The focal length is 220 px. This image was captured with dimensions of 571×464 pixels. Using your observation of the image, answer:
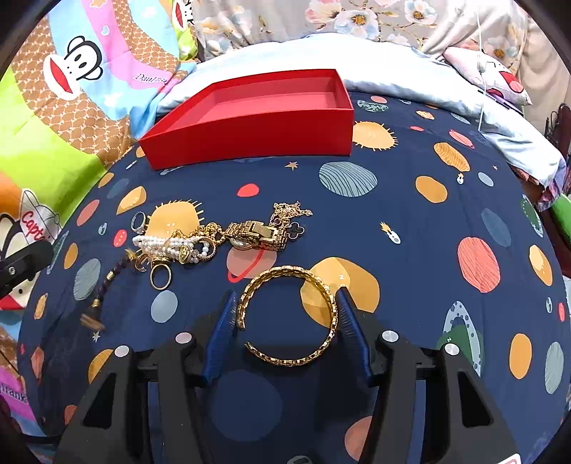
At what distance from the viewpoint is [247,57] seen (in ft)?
2.07

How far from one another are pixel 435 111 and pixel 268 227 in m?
0.40

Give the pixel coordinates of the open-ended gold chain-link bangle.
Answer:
[289, 314]

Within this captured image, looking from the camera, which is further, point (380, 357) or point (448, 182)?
point (448, 182)

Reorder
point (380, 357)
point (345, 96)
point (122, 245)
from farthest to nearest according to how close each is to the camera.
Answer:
point (345, 96) > point (122, 245) > point (380, 357)

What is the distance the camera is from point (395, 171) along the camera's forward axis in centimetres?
18.3

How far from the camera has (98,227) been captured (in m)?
0.19

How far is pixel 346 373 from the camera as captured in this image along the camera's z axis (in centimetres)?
9.7

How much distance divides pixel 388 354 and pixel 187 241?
5.63 inches

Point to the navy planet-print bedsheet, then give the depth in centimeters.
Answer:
(410, 221), 14.8 centimeters

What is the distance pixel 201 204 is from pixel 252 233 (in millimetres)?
70

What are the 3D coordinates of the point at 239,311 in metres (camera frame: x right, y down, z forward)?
(-0.028, 0.041, 0.122)

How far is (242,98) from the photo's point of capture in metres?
0.36

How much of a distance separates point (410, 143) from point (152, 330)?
310 mm

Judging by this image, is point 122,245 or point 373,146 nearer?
point 122,245

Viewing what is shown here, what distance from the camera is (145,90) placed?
375mm

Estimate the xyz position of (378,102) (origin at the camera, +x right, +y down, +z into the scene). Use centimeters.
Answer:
(15.6, -23.4, 29.8)

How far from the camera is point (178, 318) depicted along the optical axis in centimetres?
12.5

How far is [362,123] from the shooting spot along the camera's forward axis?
24.6 centimetres

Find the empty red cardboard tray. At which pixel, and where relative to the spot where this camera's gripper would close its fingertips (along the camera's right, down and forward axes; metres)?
[250,132], offset (-0.035, -0.137, 0.059)
